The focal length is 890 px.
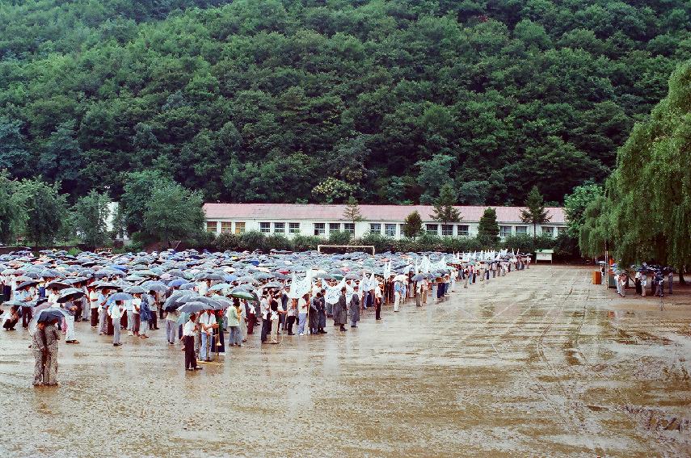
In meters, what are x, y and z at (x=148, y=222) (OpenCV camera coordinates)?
(-16.81, -0.55, 75.56)

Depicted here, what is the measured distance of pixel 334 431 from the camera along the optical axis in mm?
13164

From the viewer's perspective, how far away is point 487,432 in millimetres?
13125

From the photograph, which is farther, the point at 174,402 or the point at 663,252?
the point at 663,252

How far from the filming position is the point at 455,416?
14.2 m

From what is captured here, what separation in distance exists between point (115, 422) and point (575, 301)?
27008mm

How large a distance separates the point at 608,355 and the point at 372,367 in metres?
5.88

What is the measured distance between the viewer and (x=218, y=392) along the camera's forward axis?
16.1 metres

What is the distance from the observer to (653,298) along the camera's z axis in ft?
127

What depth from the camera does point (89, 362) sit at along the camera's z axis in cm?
1975

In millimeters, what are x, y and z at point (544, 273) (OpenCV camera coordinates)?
(13829, 3092, 61656)

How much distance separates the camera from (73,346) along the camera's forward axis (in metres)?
22.5

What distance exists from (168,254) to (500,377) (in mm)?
36846

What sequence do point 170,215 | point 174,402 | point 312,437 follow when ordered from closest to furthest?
1. point 312,437
2. point 174,402
3. point 170,215

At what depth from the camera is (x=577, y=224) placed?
7462 cm

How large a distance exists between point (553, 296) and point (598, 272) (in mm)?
10115

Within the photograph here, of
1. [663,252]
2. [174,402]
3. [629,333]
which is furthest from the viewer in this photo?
[663,252]

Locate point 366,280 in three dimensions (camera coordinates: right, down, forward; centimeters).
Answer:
(78, 191, 3272)

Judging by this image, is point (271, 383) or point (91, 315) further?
point (91, 315)

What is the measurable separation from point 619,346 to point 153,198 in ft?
193

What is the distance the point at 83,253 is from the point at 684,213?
118ft

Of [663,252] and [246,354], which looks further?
[663,252]

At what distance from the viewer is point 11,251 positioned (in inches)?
2298
